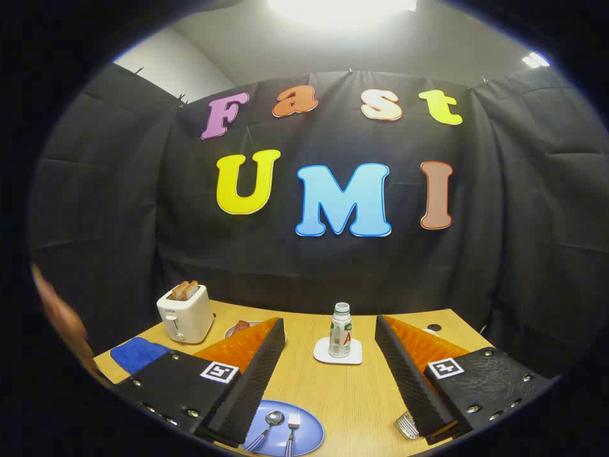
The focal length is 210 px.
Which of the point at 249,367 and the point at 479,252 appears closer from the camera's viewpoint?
the point at 249,367

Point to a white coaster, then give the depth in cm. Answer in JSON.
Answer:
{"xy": [323, 353], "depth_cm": 49.0}

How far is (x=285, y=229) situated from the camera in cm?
80.4

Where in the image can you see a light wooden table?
(358, 397)

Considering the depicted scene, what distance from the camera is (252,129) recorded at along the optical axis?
82.3cm

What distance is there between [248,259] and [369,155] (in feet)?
2.22

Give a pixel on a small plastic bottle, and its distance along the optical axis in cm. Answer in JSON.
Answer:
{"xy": [339, 330], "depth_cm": 45.8}

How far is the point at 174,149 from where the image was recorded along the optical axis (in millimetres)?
932

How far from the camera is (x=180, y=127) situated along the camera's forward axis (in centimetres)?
92.7

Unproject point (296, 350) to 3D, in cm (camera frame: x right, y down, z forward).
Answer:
(-3.7, 41.5, 52.2)

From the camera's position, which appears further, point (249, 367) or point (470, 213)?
point (470, 213)

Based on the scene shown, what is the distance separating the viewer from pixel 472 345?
0.38 meters

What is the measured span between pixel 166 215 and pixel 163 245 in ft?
0.63

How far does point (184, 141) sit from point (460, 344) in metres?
1.58

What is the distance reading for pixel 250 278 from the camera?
2.785ft

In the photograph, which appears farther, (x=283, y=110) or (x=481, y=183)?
(x=283, y=110)

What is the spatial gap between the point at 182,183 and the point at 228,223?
39.2 cm

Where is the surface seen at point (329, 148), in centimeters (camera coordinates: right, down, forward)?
(8.9, -36.0, 75.3)

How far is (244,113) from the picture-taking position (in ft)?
2.73

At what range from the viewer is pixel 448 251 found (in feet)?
2.19
